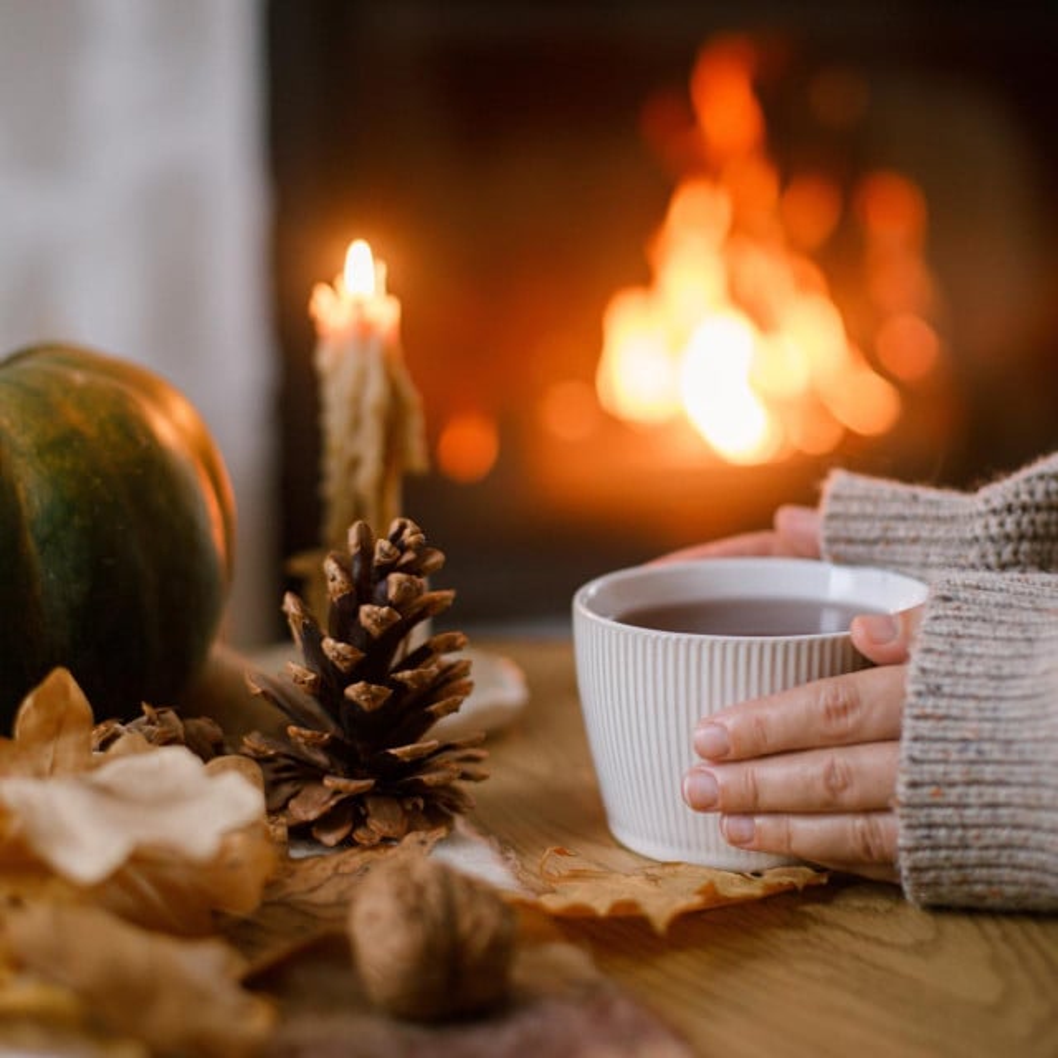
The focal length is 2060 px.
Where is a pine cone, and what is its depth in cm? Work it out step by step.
Pixel: (367, 700)
Endpoints: (354, 838), (394, 521)
Size in pixels = √((394 − 354)² + (838 − 521)²) = 320 px
True size ≈ 8.4 cm
Distance = focal length × true size ÷ size in pixels = 2060 × 8.4 ÷ 320 = 54.1 cm
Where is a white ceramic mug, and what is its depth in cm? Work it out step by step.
Pixel: (700, 683)
Endpoints: (600, 789), (809, 561)
Size in pixels = √((809 − 600)² + (789 − 561)²) = 309 px
True size ≈ 8.1 cm
Distance = focal length × true size ÷ size in pixels = 2060 × 8.1 ÷ 309 = 54.0 cm
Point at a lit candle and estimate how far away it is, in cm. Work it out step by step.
Pixel: (362, 399)
Endpoints: (356, 240), (376, 531)
Size in pixels = √((376 − 356)² + (531 − 240)²) = 292 px
True size ≈ 9.6 cm
Distance = focal length × true size ÷ size in pixels = 2060 × 9.6 ÷ 292 = 67.7 cm
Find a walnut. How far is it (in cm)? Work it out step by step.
Pixel: (430, 939)
Endpoints: (362, 883), (503, 999)
Size in pixels = √((503 − 362)² + (999 − 883)²) = 183 px
True size ≈ 3.9 cm
Distance = focal length × true size ÷ size in pixels = 2060 × 3.9 ÷ 183 = 43.9 cm
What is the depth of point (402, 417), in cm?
68.5
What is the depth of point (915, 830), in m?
0.502
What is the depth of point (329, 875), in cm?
51.2
